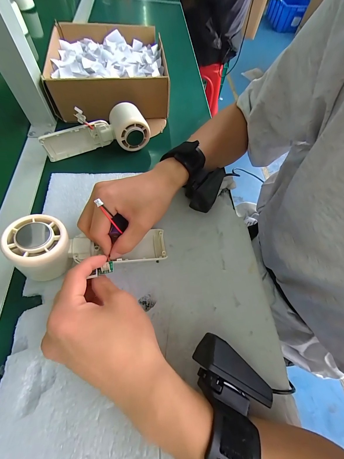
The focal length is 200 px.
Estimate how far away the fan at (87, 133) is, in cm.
31.9
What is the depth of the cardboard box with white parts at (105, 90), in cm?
39.3
